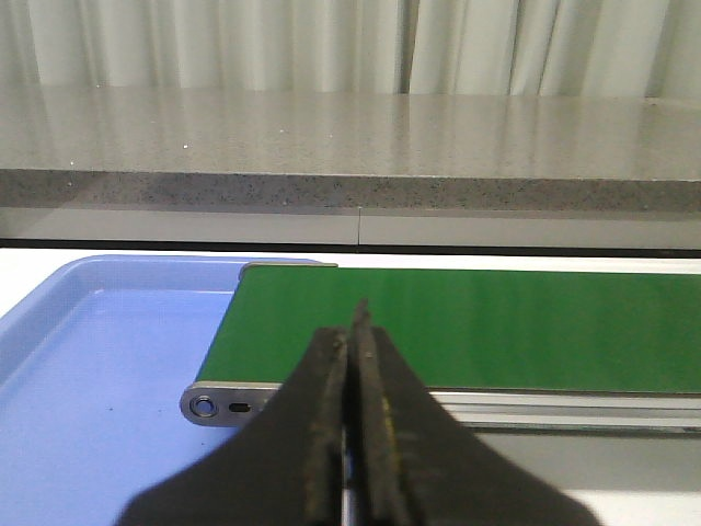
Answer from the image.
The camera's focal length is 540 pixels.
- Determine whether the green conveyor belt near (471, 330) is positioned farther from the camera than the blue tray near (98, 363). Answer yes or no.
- no
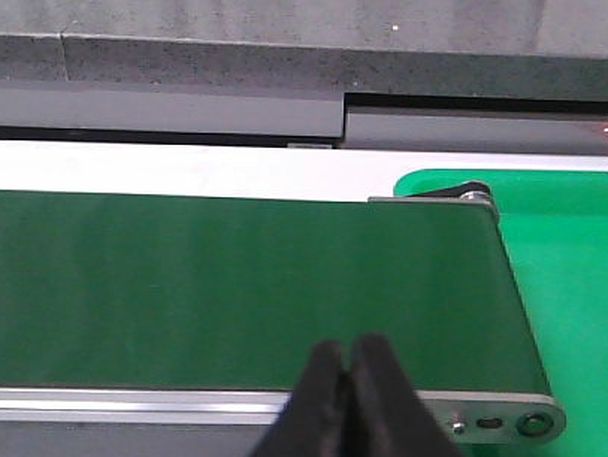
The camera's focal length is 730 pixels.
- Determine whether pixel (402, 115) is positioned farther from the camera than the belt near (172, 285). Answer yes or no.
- yes
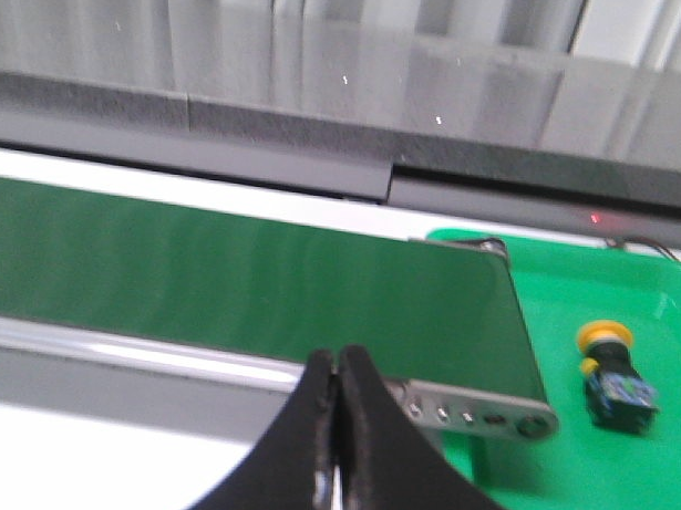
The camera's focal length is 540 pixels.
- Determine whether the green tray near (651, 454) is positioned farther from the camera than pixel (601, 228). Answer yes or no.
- no
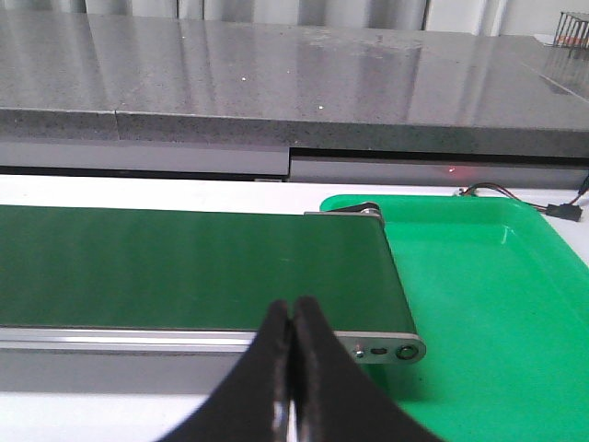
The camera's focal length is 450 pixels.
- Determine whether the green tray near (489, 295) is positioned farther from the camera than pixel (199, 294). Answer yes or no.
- yes
